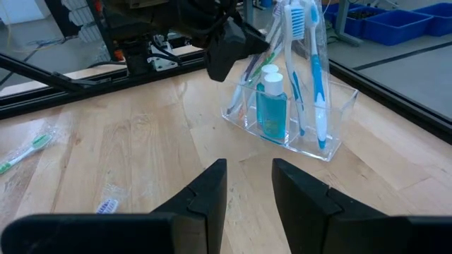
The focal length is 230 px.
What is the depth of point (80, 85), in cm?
48.1
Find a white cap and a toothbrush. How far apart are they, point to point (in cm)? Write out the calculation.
White cap: at (272, 80), depth ≈ 27.1 cm
Toothbrush: at (43, 140), depth ≈ 38.5 cm
Gap in the image plane ≈ 37.5 cm
Depth gap = 38.5 − 27.1 = 11.4 cm
Total distance = √(gap in the image plane² + depth gap²) = √(37.5² + 11.4²) = 39.2 cm
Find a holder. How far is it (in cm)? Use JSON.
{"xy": [242, 116], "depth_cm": 35.9}
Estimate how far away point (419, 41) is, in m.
2.502
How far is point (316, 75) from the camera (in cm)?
29.2
